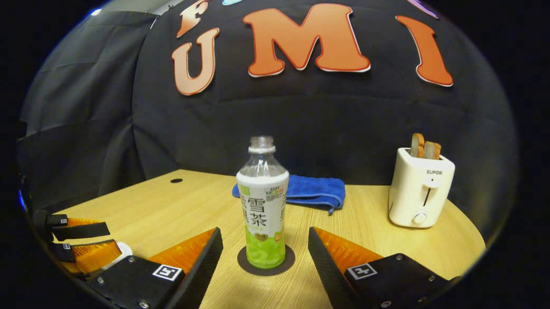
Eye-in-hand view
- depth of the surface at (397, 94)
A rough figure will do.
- 331 mm.
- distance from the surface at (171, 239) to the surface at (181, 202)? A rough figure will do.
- 172 mm.
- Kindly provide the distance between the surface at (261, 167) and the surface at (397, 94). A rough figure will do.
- 420 mm.
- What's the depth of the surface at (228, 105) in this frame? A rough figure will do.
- 514 mm.
